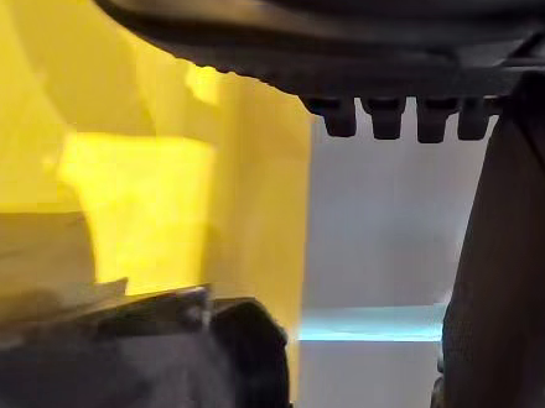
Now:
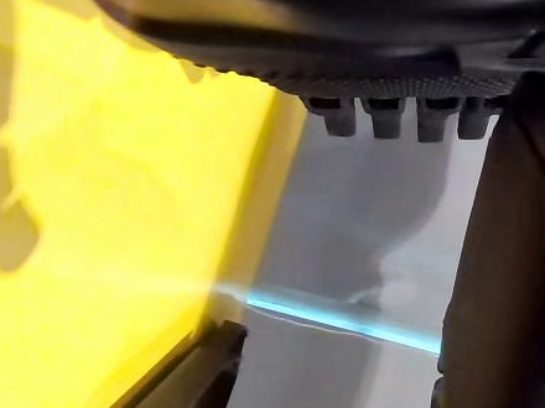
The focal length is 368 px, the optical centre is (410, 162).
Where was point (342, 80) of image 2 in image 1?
on the gripper
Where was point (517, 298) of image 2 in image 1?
on the gripper
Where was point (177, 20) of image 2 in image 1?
on the gripper
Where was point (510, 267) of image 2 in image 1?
on the gripper
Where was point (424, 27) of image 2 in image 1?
on the gripper
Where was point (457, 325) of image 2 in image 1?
on the gripper
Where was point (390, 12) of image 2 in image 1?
on the gripper
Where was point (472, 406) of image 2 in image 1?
on the gripper
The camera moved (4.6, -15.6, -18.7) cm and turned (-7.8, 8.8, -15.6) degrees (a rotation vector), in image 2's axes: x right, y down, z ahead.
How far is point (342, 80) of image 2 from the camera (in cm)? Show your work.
In image 1: it moves with the camera, so can't triangulate
Estimated depth: about 7.2 cm
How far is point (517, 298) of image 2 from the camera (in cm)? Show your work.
In image 1: it moves with the camera, so can't triangulate
Estimated depth: about 5.1 cm
